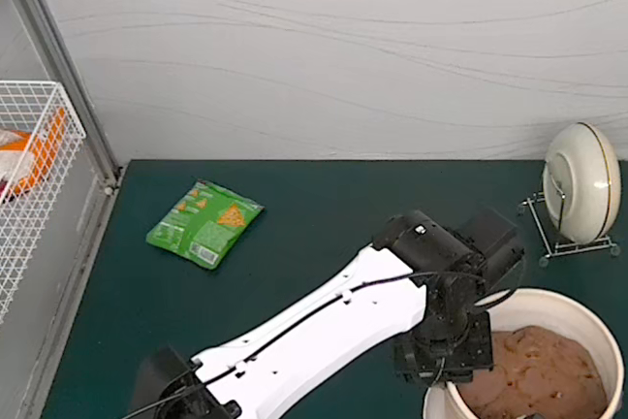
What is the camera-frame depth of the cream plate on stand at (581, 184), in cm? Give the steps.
Edge pixels: (581, 122), (581, 245)
Physical size ≈ 17.7 cm
Size in pixels = 245 − 122 = 123 px
Focal length ≈ 710 px
Distance = focal length × physical size / size in pixels = 710 × 17.7 / 123 = 102.2 cm
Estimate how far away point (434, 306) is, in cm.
58.2
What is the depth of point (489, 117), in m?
1.229
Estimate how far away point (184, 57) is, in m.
1.089
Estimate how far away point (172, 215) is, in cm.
112.9
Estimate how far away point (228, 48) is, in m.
1.086
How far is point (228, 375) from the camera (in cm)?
48.4
